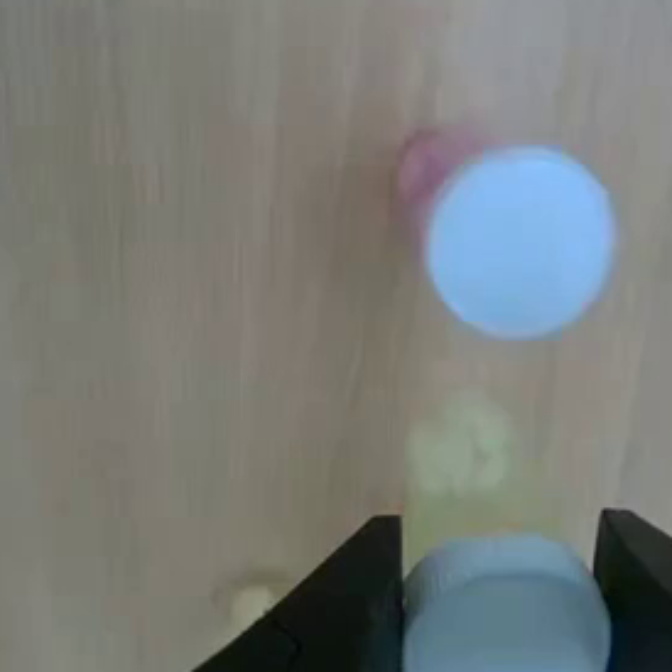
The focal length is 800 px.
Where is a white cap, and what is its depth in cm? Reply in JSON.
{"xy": [521, 229], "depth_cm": 10.8}
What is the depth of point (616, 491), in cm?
26.0
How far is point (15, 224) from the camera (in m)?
0.185
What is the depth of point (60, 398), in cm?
20.9
